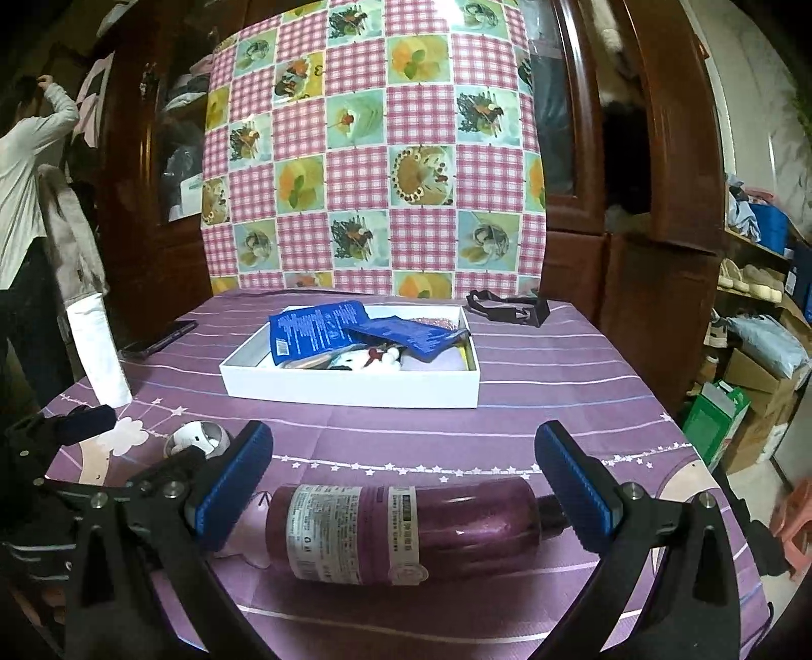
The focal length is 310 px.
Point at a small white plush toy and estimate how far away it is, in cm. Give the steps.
Location: (373, 358)
Edge pixels: (333, 359), (399, 359)
Span in the image = 399 - 333 = 66 px
Real span ≈ 6.7 cm
Distance = focal length * real span / span in the image = 310 * 6.7 / 66 = 31.5 cm
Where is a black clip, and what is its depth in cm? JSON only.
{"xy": [534, 315], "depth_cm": 45.7}
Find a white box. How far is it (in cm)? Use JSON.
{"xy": [246, 379], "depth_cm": 29.4}
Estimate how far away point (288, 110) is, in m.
0.489
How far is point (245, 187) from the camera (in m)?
0.576
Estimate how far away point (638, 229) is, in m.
0.499
